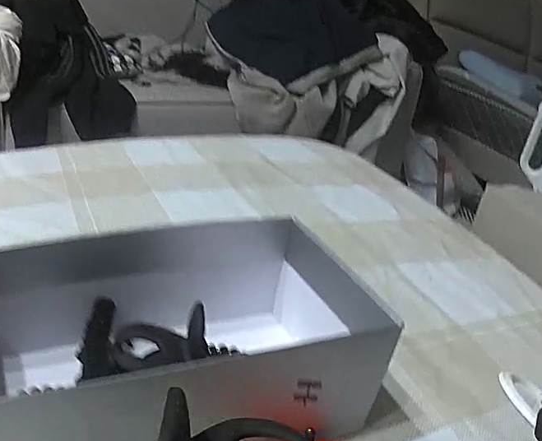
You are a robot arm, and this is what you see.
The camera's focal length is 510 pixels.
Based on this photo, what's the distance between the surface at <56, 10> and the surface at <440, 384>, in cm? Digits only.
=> 130.9
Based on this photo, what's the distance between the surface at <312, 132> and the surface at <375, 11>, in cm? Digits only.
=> 48.9
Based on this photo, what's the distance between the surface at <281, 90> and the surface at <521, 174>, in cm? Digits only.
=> 108.4
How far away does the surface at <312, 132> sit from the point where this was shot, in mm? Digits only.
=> 1310
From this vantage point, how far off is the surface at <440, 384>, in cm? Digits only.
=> 26.2
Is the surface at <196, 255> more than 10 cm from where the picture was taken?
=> yes
